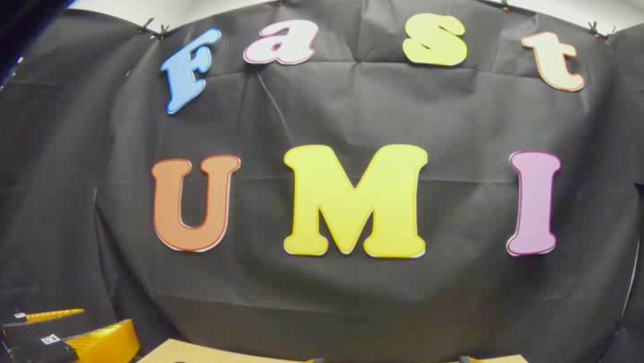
The image puts pixel 402,280 at a depth of 0.665 m.
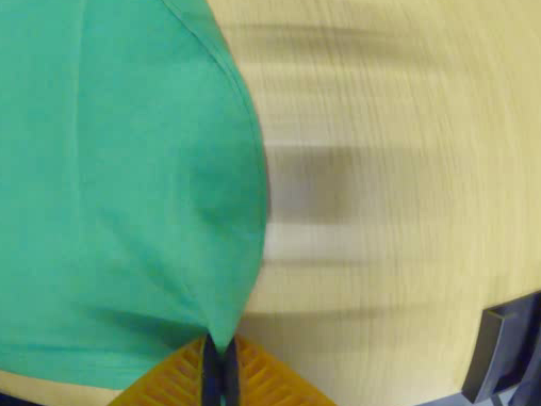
The image puts pixel 121,0 at a depth of 0.152 m.
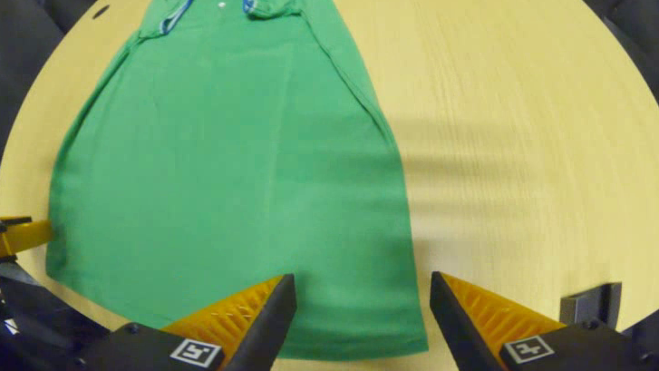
The image puts the shirt seen at 238,165 at a depth of 0.217 m.
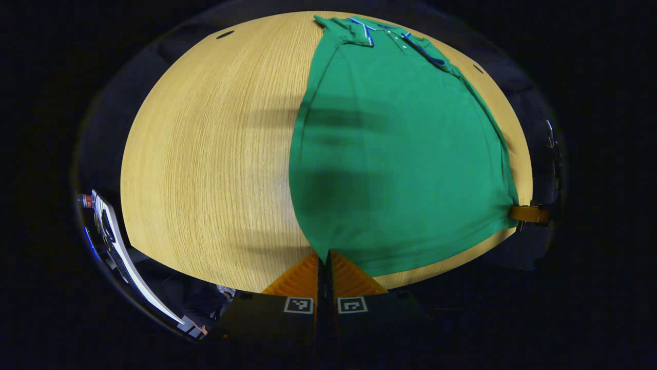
The image puts the green polo shirt seen at 400,154 at a depth of 0.174 m.
